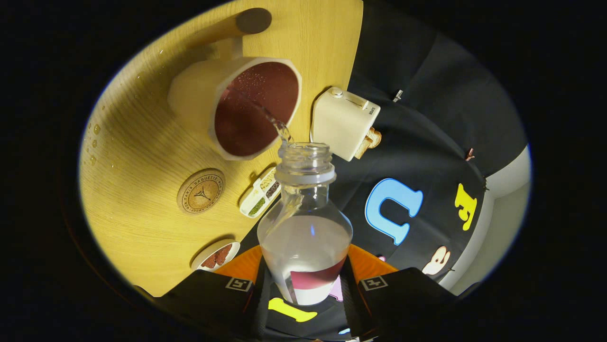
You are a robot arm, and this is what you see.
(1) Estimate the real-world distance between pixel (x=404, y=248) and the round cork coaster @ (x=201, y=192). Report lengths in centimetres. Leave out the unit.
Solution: 84.3
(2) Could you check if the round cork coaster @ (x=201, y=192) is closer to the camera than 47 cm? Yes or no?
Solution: Yes
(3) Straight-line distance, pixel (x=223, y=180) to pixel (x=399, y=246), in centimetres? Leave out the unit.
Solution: 78.3
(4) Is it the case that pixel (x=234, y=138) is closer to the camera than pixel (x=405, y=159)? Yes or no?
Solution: Yes
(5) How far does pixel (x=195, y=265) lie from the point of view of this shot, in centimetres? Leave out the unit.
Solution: 21.7
